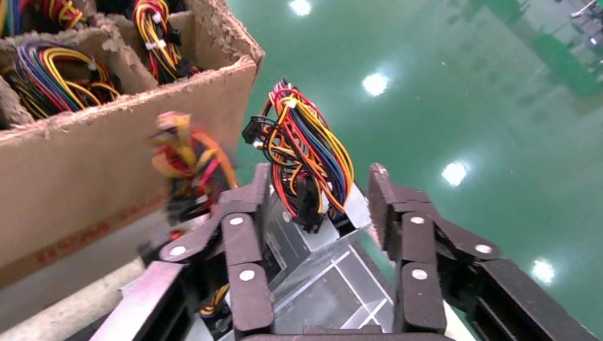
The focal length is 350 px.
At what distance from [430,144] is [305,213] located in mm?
1830

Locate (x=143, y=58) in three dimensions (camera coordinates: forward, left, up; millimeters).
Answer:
(328, 150, 106)

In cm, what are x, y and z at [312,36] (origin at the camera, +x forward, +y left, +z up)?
(204.9, -6.5, 78.6)

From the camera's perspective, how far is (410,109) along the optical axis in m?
2.057

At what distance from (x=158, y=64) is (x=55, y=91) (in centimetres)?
7.5

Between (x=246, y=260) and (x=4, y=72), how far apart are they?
280mm

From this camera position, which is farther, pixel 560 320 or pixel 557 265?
pixel 557 265

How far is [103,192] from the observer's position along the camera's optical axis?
305 millimetres

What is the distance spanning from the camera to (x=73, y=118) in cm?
22.9

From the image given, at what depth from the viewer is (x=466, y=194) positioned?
6.104ft

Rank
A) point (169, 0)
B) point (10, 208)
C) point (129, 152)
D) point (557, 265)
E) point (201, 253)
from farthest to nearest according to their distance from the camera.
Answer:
point (557, 265)
point (169, 0)
point (129, 152)
point (10, 208)
point (201, 253)

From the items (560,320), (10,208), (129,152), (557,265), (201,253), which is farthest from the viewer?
(557,265)

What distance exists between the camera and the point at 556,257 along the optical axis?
6.150ft

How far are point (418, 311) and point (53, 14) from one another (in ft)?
1.163

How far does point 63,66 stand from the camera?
0.285m

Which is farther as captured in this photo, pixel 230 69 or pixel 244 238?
pixel 230 69

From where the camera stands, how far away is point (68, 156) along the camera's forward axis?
242 mm

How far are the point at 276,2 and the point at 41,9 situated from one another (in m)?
1.990

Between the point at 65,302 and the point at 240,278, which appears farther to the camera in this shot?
the point at 65,302

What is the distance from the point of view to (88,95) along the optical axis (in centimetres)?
26.8

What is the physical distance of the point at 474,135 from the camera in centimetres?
215.6

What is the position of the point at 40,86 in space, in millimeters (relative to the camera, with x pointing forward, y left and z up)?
(245, 186, 60)

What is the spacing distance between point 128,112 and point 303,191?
145mm
